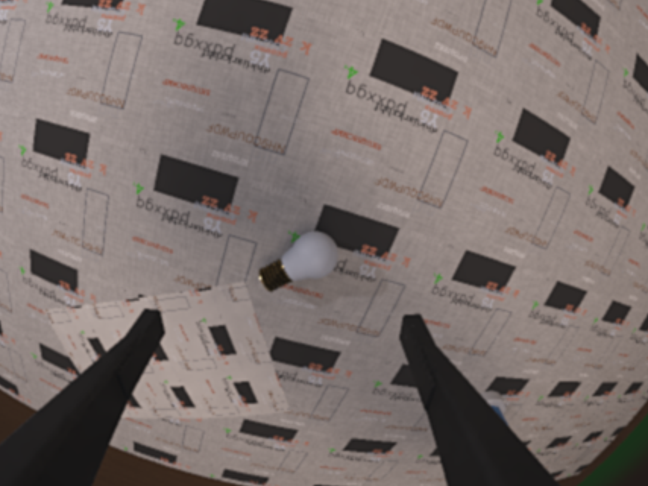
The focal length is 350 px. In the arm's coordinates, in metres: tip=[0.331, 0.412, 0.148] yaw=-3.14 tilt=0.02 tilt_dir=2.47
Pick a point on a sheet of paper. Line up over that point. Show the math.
Sheet of paper: pixel (191, 357)
Where the gripper would land: (290, 196)
Gap right in the image ≈ -0.121 m
Gap up in the image ≈ -0.201 m
Image right, in the arm's axes = (cos(yaw), sin(yaw)) = (cos(-3.14), sin(-3.14)) = (-1.000, -0.002)
Image up, in the arm's axes = (-sin(yaw), cos(yaw)) = (0.002, -1.000)
Move = gap right * image right + gap up * image up = -0.121 * (-1.000, -0.002) + (-0.201) * (0.002, -1.000) = (0.121, 0.201) m
Target = tip + move = (0.331, 0.412) + (0.121, 0.201) = (0.452, 0.613) m
Length of the move = sqrt(0.121^2 + 0.201^2) = 0.235 m
Lined up already (within 0.02 m)? 0.235 >= 0.02, so no
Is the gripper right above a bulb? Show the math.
Bulb: pixel (301, 261)
Where the gripper would land: (290, 196)
Gap right in the image ≈ 0.010 m
Gap up in the image ≈ -0.048 m
Image right, in the arm's axes = (cos(yaw), sin(yaw)) = (cos(-3.14), sin(-3.14)) = (-1.000, -0.002)
Image up, in the arm's axes = (-sin(yaw), cos(yaw)) = (0.002, -1.000)
Move = gap right * image right + gap up * image up = 0.010 * (-1.000, -0.002) + (-0.048) * (0.002, -1.000) = (-0.010, 0.048) m
Target = tip + move = (0.331, 0.412) + (-0.010, 0.048) = (0.321, 0.460) m
Length of the move = sqrt((-0.010)^2 + 0.048^2) = 0.049 m
Lined up (within 0.02 m)? 0.049 >= 0.02, so no
